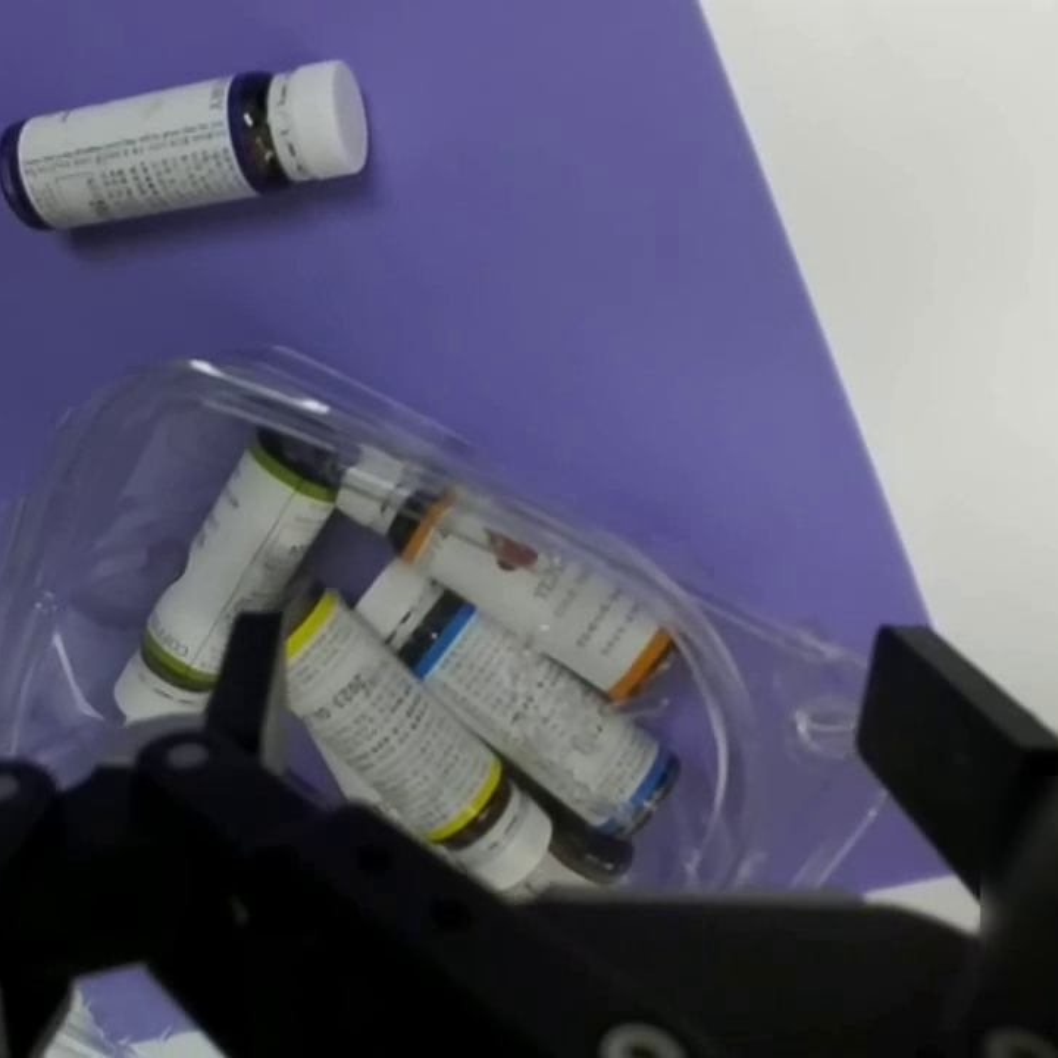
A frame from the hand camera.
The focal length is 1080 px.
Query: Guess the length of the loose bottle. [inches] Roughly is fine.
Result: ~3 in
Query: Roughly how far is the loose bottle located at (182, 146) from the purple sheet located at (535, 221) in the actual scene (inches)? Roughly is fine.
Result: ~3 in
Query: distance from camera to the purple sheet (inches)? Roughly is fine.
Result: ~9 in
